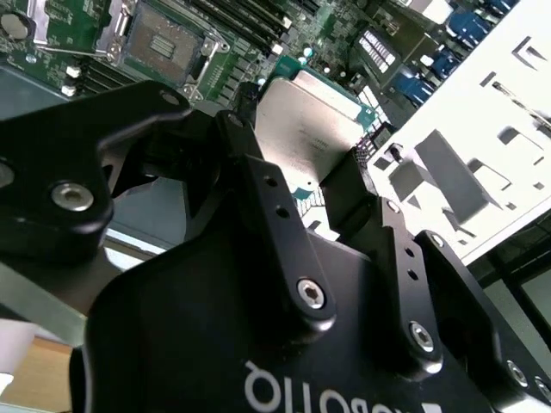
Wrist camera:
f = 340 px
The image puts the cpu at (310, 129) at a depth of 143 millimeters.
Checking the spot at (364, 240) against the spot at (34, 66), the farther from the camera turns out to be the spot at (34, 66).
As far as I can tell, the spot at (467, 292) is 106 millimeters from the camera.
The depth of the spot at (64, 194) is 63 millimeters.
